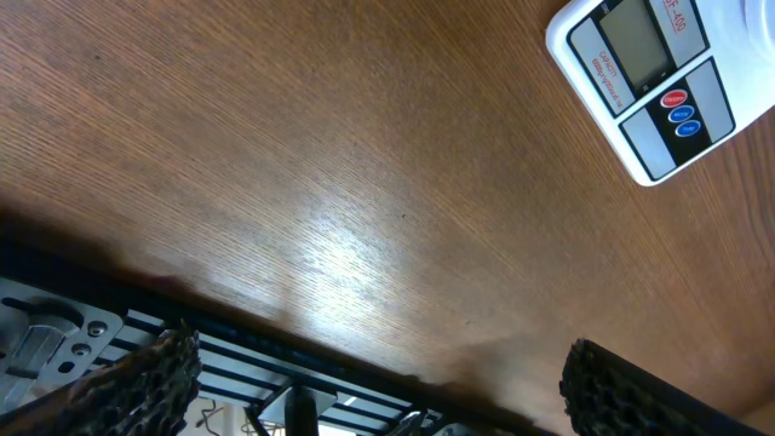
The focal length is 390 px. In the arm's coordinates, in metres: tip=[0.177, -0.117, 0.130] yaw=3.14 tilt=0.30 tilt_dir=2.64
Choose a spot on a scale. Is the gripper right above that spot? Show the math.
Scale: at (666, 61)
Spot straight below the gripper: (317, 134)
Offset right in the image ≈ 0.191 m
Offset up in the image ≈ 0.034 m
Image right, in the arm's axes = (cos(yaw), sin(yaw)) = (cos(3.14), sin(3.14)) = (-1.000, 0.002)
Image up, in the arm's axes = (-sin(yaw), cos(yaw)) = (-0.002, -1.000)
Move = offset right × image right + offset up × image up = 0.191 × (-1.000, 0.002) + 0.034 × (-0.002, -1.000) = (-0.191, -0.034) m
New position = tip + move = (0.177, -0.117) + (-0.191, -0.034) = (-0.014, -0.151) m
Distance to move = √((-0.191)² + (-0.034)²) = 0.194 m
Lined up (within 0.02 m)? 0.194 ≥ 0.02, so no
